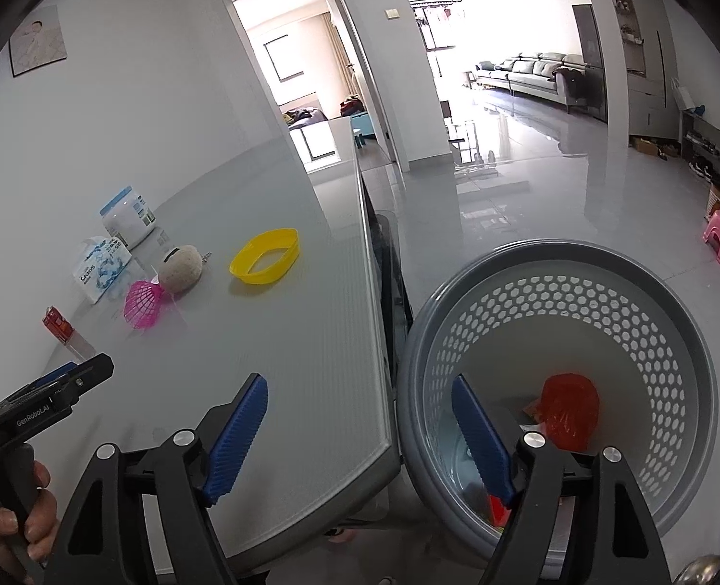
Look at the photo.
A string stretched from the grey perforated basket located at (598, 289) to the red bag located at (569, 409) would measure six inches.
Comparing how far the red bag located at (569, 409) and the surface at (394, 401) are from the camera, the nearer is the surface at (394, 401).
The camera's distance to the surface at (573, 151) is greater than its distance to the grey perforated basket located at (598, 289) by sixty-eight inches.
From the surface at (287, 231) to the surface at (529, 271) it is ten inches.
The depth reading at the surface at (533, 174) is seventy inches.
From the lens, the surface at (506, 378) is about thirteen inches away.
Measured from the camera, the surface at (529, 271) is ten inches away.
